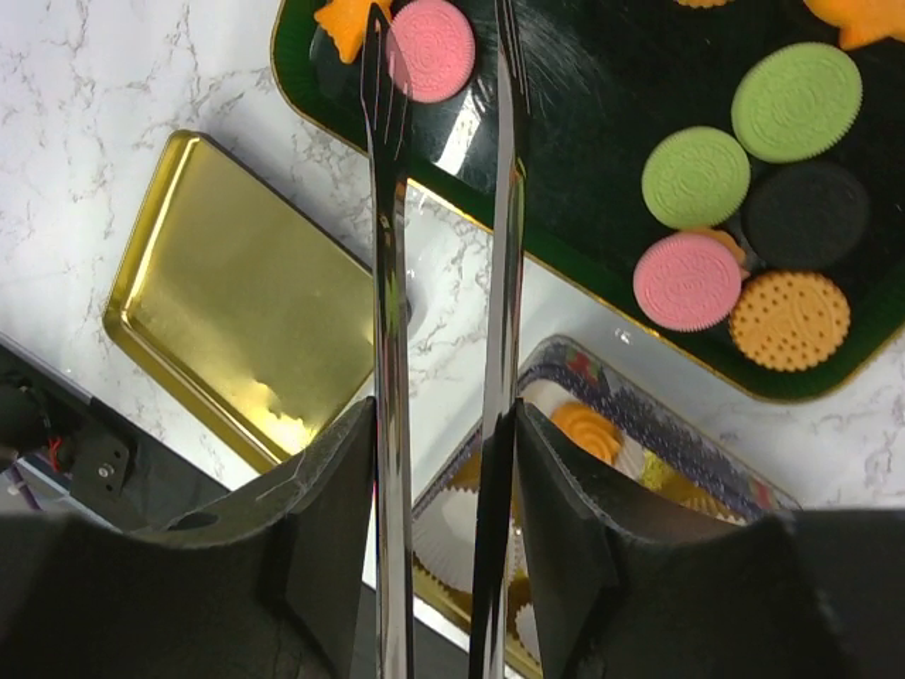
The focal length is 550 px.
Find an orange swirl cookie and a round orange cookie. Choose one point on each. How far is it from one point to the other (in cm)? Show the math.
Orange swirl cookie: at (591, 432), depth ≈ 29.1 cm
Round orange cookie: at (789, 317), depth ≈ 24.8 cm
Offset in the image plane ≈ 9.8 cm
Depth offset = 29.1 - 24.8 = 4.3 cm
Distance = √(offset in the image plane² + depth offset²) = √(9.8² + 4.3²) = 10.7 cm
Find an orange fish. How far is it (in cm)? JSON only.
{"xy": [871, 24], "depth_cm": 20.5}
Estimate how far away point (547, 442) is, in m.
0.112
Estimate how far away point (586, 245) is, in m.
0.275
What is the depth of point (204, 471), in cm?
42.9
